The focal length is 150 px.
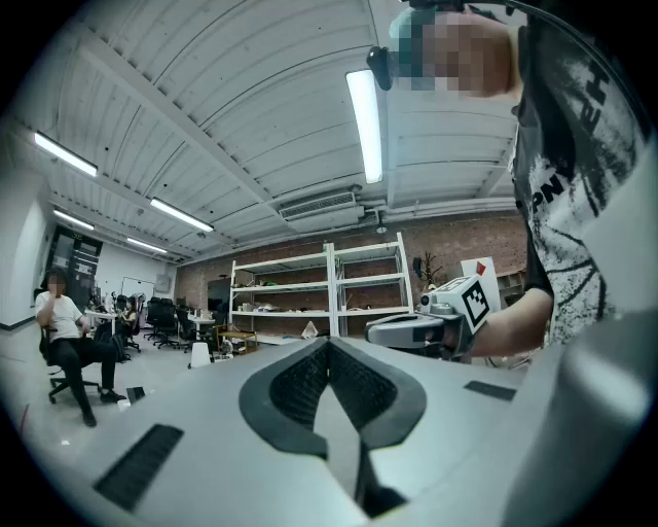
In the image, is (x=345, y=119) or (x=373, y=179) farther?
(x=373, y=179)

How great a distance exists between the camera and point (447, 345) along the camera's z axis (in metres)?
0.171

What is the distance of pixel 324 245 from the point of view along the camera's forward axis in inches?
92.57

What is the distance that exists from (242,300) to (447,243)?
439.7 centimetres

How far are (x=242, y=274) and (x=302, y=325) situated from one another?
1.946 meters

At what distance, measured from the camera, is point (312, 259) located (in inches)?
97.13

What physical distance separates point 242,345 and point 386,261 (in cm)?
285.8

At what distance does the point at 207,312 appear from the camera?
340.7 centimetres

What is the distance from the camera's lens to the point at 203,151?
1.244 metres

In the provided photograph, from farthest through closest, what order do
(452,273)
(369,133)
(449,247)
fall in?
(449,247) > (452,273) > (369,133)

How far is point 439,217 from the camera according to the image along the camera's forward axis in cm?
248.7

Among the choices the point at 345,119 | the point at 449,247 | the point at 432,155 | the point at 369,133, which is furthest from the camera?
the point at 449,247

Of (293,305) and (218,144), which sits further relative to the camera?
(293,305)

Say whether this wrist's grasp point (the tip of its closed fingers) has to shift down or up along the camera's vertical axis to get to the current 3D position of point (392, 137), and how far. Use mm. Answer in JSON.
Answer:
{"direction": "up", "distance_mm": 1361}

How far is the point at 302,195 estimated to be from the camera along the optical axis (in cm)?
249.0

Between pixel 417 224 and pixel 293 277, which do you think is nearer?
pixel 417 224

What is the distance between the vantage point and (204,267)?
423.8 centimetres

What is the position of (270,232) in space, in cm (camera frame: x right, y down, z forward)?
(-140.2, -75.5, 367.4)

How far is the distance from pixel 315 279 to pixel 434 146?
2.841 metres

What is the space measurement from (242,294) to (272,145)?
3.108 meters

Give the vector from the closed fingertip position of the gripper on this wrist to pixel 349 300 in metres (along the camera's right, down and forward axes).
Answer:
(0.358, 0.591, 2.512)

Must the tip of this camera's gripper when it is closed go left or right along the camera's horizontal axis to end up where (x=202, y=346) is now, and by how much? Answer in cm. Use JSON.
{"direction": "left", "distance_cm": 98.7}

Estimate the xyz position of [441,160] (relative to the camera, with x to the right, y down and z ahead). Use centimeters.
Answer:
(164.5, -148.7, 171.2)

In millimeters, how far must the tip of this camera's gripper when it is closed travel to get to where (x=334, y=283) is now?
2026

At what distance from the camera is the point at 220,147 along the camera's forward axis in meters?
1.418

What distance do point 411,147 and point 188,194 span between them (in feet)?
11.579

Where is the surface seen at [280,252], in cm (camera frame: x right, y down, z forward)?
(-105.3, -22.1, 335.4)
